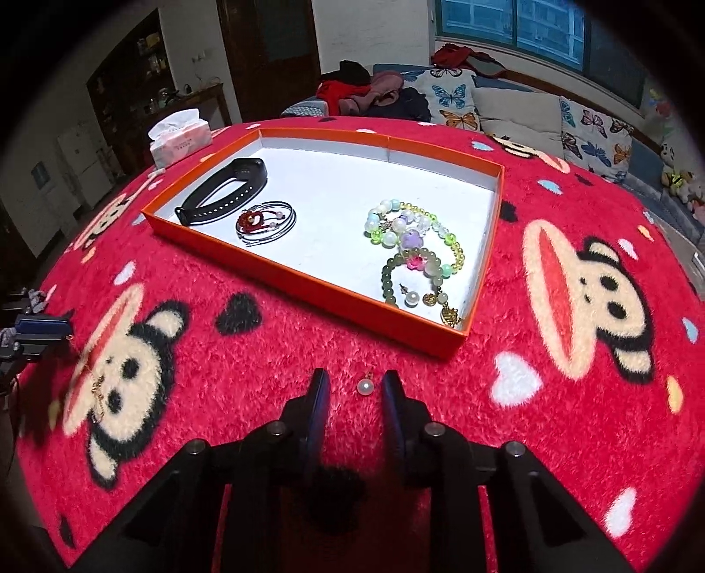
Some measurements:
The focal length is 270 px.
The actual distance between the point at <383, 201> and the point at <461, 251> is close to 73mm.
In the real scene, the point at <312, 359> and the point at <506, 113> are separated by 1772mm, point to point.
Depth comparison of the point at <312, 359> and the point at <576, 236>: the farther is the point at <576, 236>.
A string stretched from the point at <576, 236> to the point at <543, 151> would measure 1523mm.
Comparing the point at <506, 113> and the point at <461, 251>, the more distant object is the point at <506, 113>.
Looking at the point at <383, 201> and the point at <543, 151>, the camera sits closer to the point at <383, 201>.
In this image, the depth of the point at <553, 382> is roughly 116mm.
